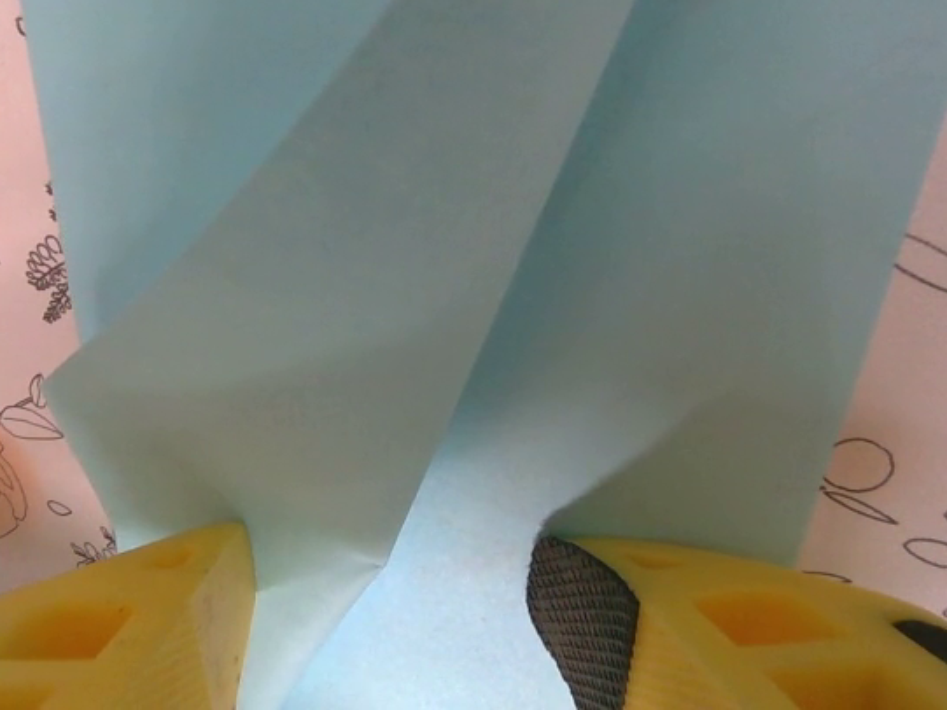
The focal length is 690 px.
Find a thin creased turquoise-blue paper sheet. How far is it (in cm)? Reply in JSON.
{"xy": [655, 394], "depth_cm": 7.1}
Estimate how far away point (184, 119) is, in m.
0.073
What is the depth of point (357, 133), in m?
0.067
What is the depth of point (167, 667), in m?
0.061
